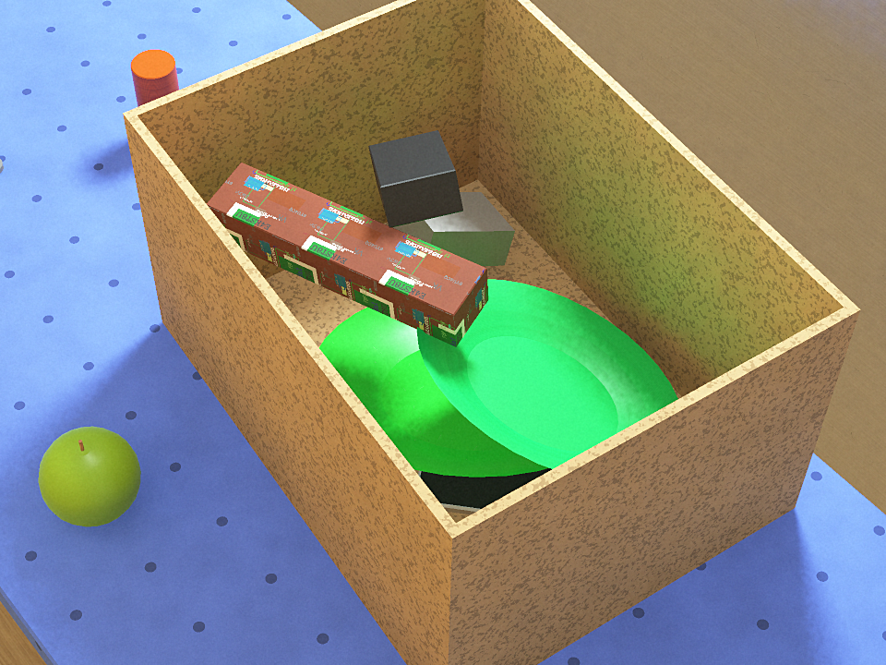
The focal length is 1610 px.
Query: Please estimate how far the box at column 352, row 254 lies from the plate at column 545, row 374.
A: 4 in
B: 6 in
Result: B
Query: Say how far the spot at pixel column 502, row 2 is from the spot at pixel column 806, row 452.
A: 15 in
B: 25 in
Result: A
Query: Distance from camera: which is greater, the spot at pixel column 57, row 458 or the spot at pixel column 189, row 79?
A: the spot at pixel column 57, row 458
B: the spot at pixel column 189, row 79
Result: B
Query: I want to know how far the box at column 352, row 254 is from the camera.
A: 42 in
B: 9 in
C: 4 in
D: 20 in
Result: A
